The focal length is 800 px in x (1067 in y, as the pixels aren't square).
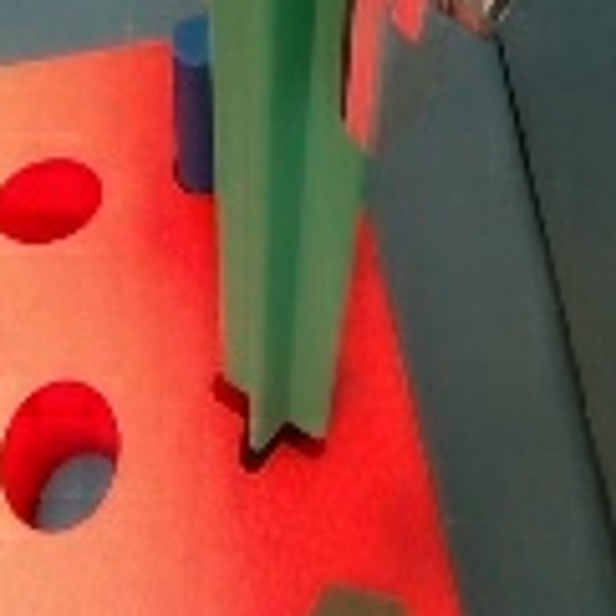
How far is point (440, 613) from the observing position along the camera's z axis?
23.5 centimetres

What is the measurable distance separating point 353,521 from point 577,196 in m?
0.154

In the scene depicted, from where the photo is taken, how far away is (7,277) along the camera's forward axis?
10.15 inches

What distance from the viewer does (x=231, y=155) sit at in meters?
0.172

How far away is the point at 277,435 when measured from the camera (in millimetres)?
244

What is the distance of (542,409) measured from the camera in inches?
12.37

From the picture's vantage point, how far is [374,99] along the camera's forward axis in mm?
138

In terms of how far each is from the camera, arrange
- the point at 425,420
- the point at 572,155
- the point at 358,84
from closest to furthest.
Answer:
the point at 358,84 < the point at 425,420 < the point at 572,155

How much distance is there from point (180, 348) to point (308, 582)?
0.066 meters

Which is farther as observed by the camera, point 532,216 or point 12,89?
point 532,216

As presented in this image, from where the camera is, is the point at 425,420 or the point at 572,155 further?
the point at 572,155

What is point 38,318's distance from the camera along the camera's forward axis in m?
0.254

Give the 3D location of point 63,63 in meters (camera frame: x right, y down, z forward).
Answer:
(-0.092, -0.069, 0.291)

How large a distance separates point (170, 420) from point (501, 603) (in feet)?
0.414

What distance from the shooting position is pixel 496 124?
1.187 ft

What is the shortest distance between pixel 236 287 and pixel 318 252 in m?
0.024

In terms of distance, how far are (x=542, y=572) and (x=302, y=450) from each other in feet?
0.334

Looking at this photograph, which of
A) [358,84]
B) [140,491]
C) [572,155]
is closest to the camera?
[358,84]

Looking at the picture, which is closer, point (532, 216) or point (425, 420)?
point (425, 420)

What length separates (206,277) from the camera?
264 mm

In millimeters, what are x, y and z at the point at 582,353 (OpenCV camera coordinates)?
(105, 13, 313)

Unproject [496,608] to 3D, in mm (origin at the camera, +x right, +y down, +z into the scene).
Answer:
(64, 76, 286)

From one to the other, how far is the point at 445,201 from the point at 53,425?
17.7 centimetres
